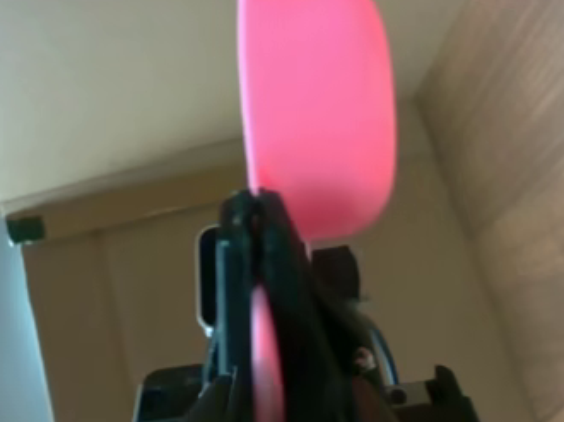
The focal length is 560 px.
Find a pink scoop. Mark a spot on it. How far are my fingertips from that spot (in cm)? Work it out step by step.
Where the fingertips would meet: pixel (290, 402), depth ≈ 9.5 cm
Pink scoop: pixel (318, 106), depth ≈ 12.3 cm
Ahead = object depth - fingertip depth = 12.3 - 9.5 = 2.8 cm
Right of the fingertips ≈ 0.6 cm
Down from the fingertips ≈ -5.5 cm
Distance = √(ahead² + right² + down²) = √(2.8² + 0.6² + (-5.5)²) = 6.2 cm
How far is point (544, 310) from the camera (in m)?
0.767
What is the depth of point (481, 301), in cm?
92.9
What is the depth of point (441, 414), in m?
0.155
